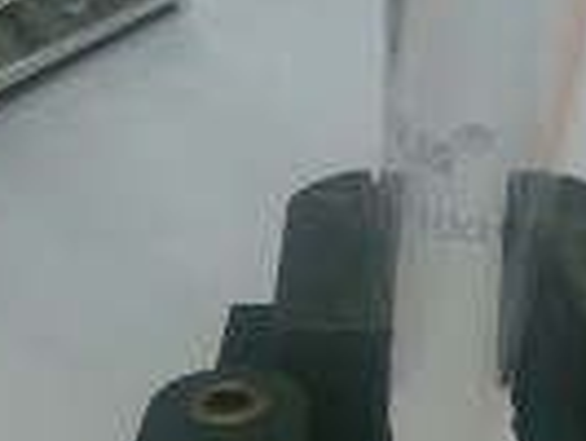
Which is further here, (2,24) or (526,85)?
(2,24)

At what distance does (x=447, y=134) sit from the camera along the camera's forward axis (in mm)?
76

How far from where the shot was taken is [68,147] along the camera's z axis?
13.26 inches

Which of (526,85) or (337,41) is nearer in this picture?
(526,85)

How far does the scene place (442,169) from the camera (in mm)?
78

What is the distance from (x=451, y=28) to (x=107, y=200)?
0.833 ft

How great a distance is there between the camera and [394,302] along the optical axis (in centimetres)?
8.5

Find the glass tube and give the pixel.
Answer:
[495, 85]

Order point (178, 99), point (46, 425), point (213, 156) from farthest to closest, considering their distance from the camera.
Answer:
point (178, 99) → point (213, 156) → point (46, 425)

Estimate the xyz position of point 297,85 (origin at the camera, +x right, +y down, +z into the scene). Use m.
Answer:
(0.002, -0.047, 0.343)

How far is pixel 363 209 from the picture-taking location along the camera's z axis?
9.5cm

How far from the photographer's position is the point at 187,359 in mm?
264

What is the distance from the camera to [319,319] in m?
0.078

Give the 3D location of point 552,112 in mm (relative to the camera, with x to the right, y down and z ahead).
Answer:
(21, -9, 75)

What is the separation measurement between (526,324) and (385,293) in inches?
0.64

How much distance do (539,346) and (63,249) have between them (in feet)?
0.770

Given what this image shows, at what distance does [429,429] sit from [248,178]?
0.223 metres

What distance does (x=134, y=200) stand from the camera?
12.32 inches
